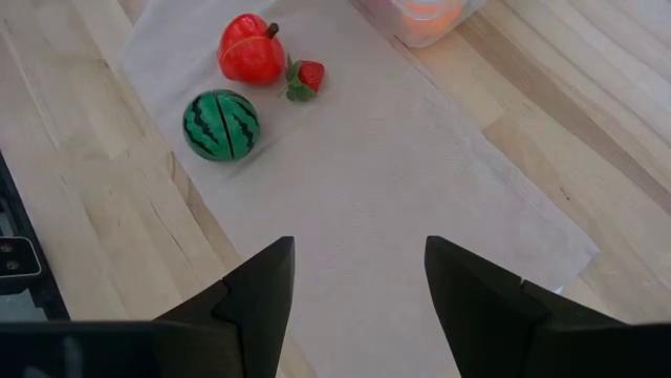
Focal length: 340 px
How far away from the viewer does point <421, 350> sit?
10.4 inches
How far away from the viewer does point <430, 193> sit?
11.3 inches
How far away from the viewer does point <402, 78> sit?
12.2 inches
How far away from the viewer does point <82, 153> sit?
13.9 inches
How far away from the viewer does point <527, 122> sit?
11.2 inches
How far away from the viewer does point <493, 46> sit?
12.0 inches
